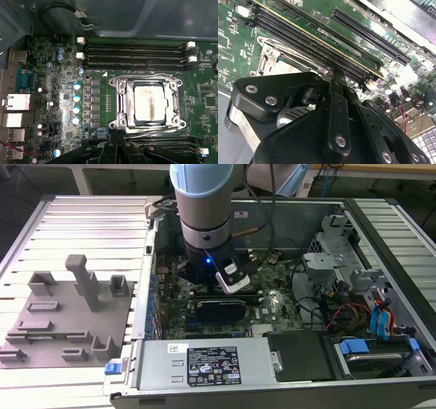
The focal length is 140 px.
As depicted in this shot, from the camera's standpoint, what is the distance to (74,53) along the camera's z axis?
185 mm

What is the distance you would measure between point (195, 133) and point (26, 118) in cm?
21.5

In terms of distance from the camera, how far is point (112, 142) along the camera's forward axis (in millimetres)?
120

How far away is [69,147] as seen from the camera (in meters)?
0.17

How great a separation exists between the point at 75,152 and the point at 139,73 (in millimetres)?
128

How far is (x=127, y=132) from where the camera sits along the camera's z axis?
17.1 centimetres

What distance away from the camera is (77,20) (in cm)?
15.6

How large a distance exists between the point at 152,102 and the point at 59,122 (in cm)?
12.0

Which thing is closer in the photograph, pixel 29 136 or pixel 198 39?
pixel 29 136

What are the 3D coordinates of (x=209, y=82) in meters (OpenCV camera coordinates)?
(0.147, -0.001, 0.195)

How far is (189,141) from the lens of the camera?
0.17 m

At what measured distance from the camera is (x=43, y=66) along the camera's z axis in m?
0.18

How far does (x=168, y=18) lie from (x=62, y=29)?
13.0 cm

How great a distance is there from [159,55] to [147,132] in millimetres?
106

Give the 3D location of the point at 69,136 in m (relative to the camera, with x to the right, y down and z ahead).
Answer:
(-0.049, 0.066, 0.167)

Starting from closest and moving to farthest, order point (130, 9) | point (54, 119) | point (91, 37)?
1. point (130, 9)
2. point (54, 119)
3. point (91, 37)

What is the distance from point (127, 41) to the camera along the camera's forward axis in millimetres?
193

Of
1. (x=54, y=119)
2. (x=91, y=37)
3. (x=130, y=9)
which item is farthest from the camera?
(x=91, y=37)

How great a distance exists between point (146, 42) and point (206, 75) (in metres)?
0.10

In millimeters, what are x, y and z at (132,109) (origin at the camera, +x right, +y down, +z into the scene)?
(30, 33, 172)

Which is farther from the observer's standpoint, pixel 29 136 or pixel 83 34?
pixel 83 34

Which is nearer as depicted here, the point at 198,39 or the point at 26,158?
the point at 26,158

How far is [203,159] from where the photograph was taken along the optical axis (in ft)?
0.52
